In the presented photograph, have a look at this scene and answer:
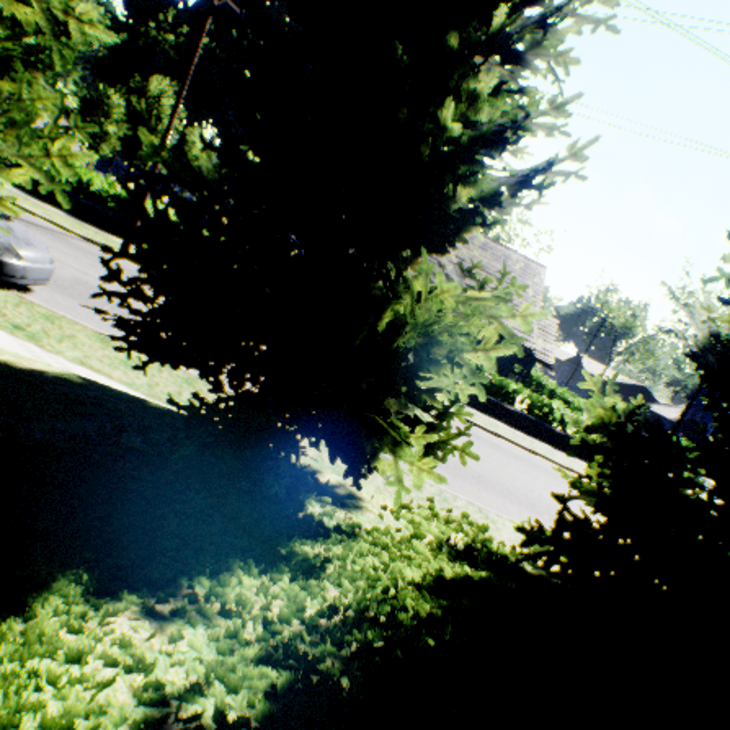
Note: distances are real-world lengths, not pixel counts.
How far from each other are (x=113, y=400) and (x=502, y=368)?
22230mm

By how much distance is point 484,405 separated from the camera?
2287cm

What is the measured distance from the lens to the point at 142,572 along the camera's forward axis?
10.0 feet

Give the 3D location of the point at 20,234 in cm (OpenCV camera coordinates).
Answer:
(-665, -246, 1071)

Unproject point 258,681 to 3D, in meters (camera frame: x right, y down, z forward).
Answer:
(-0.51, 1.54, 2.42)

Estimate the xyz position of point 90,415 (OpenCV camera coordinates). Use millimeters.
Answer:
(-2523, 496, 4919)

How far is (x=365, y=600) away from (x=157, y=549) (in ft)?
4.73

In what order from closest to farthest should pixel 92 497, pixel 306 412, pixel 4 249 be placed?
pixel 92 497 < pixel 306 412 < pixel 4 249

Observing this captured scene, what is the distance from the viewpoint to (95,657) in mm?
2388

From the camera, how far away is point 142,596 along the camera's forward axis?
9.60 ft

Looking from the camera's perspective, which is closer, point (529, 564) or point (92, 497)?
point (92, 497)

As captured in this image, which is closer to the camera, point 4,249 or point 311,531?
point 311,531

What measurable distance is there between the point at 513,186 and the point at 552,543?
3719mm

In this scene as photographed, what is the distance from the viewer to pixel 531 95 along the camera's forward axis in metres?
4.93

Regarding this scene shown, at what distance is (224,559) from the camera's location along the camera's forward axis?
11.4ft

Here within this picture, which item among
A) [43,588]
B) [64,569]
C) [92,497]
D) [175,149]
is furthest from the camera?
[175,149]

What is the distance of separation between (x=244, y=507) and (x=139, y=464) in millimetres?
915

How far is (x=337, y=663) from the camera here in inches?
117

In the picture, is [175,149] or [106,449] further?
[175,149]

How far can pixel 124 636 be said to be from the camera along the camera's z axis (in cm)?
250

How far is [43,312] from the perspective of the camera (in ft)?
32.7

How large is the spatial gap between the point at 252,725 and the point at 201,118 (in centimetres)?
8653

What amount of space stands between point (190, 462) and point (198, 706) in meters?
2.63
